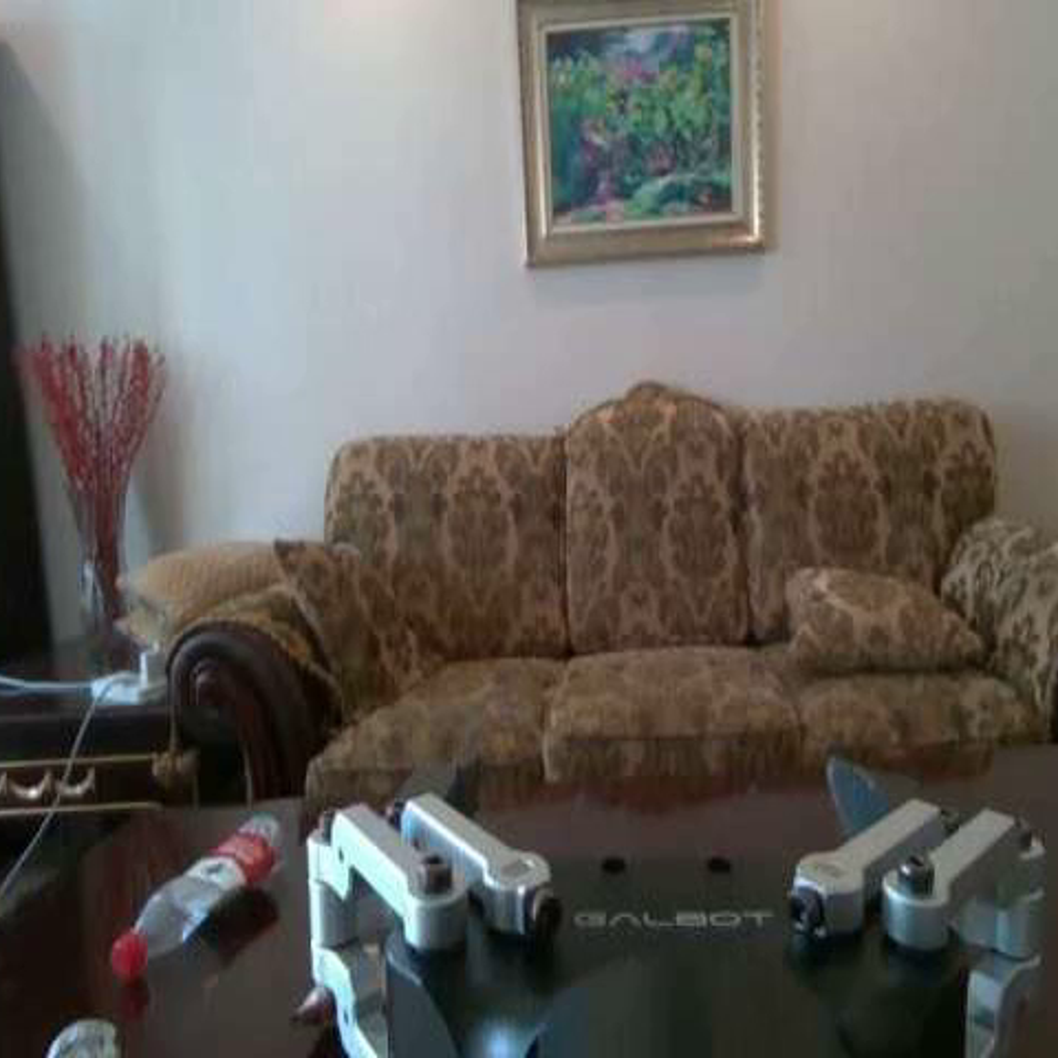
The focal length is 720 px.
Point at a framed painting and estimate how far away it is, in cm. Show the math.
Pixel: (644, 131)
Opposite edges: (523, 133), (763, 124)
Span in the image = √((763 - 523)² + (133 - 124)²) = 240 px
True span ≈ 78.3 cm
Distance from the camera = focal length × true span / span in the image = 720 × 78.3 / 240 = 234.9 cm
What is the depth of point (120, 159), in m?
2.390
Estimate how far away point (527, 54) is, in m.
2.308
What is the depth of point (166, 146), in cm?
238.3
